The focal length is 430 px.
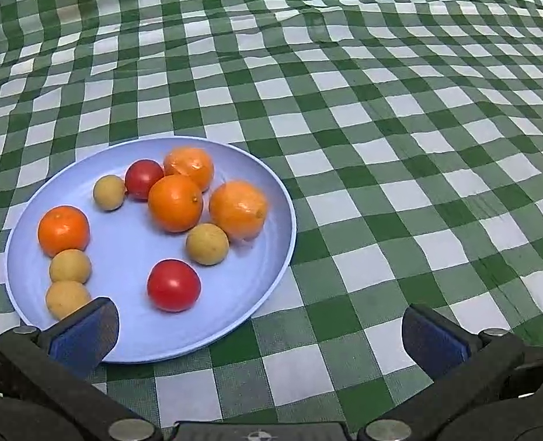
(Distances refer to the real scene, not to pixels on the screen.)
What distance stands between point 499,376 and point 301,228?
23.7cm

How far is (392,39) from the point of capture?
528 millimetres

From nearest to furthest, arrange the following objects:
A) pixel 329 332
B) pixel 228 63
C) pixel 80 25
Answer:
pixel 329 332 → pixel 228 63 → pixel 80 25

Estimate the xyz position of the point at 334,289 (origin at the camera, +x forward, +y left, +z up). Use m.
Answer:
(0.269, -0.039, -0.043)

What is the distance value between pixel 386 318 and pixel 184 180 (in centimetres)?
16.0

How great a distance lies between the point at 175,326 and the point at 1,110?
0.364 m

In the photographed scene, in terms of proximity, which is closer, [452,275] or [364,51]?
[452,275]

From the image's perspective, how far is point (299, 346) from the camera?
0.797 ft

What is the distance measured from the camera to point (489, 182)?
0.335 meters

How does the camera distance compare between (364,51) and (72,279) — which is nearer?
(72,279)

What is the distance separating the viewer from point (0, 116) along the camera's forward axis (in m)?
0.412

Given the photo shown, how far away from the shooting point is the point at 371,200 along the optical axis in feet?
1.060

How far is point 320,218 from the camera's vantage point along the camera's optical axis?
0.312 m

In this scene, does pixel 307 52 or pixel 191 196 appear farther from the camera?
pixel 307 52

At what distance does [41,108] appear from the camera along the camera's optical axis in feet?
1.390

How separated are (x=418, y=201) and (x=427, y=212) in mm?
13

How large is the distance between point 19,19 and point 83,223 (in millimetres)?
452

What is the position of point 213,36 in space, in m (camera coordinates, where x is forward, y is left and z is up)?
(0.513, 0.072, 0.231)

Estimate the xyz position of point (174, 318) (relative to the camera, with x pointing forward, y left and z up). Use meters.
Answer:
(0.255, 0.058, -0.059)

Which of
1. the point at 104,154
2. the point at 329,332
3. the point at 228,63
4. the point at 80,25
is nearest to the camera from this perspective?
the point at 329,332

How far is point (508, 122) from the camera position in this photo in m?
0.392

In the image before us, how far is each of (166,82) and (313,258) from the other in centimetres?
27.7

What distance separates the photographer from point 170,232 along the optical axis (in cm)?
30.3
